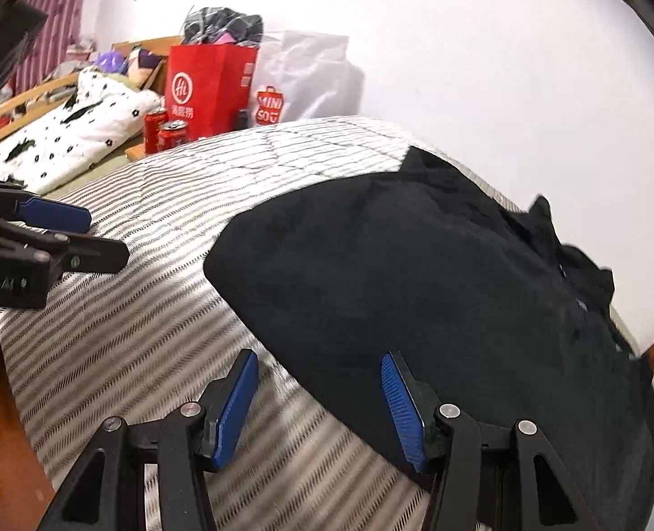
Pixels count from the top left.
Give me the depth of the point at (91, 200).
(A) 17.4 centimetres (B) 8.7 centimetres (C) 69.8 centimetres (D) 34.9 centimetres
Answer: (A)
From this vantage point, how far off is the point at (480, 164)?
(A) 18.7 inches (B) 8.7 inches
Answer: (A)
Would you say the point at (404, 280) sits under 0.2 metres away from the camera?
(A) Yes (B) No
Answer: (A)
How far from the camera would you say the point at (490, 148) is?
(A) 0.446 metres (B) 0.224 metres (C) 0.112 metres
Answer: (A)
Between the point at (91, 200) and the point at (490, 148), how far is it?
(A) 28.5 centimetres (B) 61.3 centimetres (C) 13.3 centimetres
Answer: (B)
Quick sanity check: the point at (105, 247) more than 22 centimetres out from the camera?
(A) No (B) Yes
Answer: (A)
